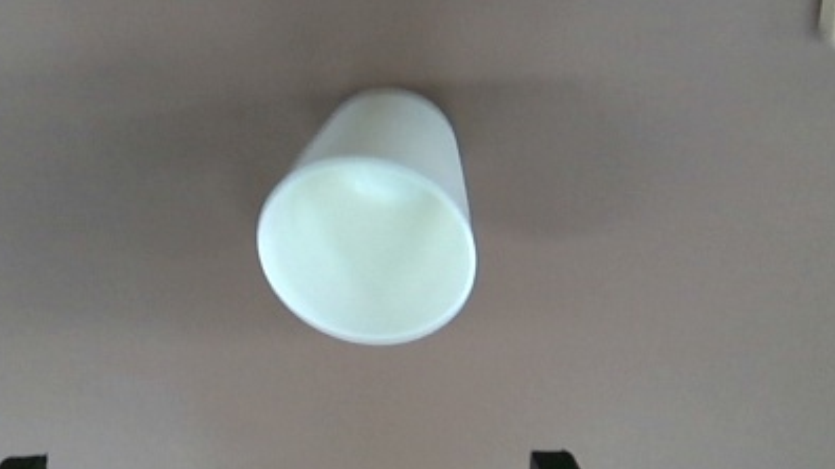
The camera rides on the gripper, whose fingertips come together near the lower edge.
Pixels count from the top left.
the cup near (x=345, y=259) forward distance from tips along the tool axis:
0.148 meters.
